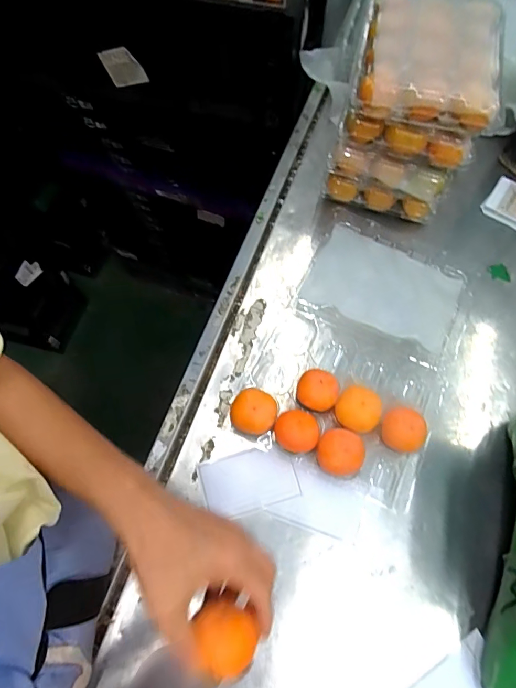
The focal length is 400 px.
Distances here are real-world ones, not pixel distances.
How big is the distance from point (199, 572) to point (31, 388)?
0.632 ft

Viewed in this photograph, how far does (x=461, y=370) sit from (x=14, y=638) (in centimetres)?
48.8

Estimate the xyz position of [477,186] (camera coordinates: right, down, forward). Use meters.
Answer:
(0.360, -0.257, 0.654)

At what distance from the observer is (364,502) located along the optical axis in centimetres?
44.0

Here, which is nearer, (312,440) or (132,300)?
(312,440)

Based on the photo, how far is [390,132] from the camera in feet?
1.617

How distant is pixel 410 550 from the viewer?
1.388 feet

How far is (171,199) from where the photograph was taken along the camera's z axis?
104.5cm

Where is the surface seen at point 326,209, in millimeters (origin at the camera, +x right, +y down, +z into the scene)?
(102, -197, 594)

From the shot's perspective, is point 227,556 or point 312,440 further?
point 312,440

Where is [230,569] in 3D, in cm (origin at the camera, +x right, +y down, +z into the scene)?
(-1.9, 15.9, 28.2)

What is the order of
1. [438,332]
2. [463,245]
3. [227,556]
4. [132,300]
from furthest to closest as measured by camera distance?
[132,300], [463,245], [438,332], [227,556]

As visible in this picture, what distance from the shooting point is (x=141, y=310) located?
151.1cm

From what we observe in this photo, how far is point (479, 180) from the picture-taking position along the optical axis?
2.137 ft

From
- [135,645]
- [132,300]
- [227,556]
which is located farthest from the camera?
[132,300]

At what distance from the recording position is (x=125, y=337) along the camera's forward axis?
152.3 centimetres

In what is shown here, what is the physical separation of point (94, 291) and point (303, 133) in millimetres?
1072

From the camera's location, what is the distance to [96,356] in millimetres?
1512

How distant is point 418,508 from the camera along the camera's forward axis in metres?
0.437

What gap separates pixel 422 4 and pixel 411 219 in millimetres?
260

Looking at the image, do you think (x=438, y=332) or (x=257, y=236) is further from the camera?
(x=257, y=236)

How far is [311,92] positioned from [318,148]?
0.097 meters
